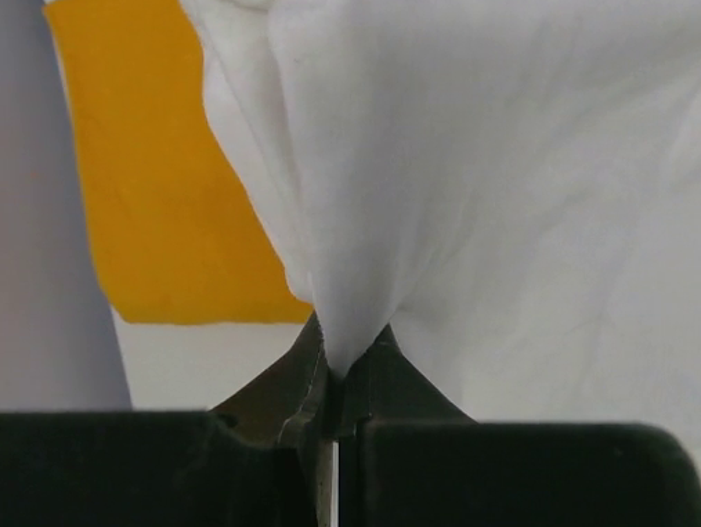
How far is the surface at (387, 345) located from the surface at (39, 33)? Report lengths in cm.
It's about 42.4 centimetres.
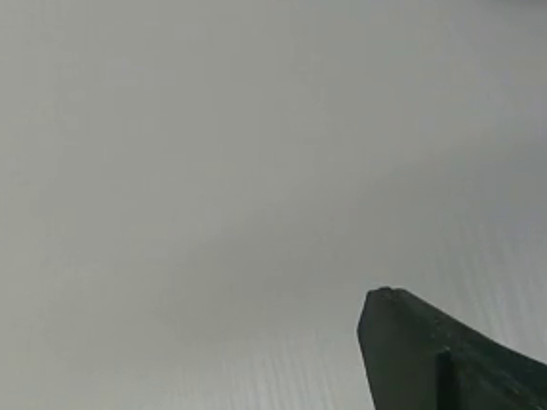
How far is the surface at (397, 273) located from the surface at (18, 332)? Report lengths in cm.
It's about 21.1 centimetres.
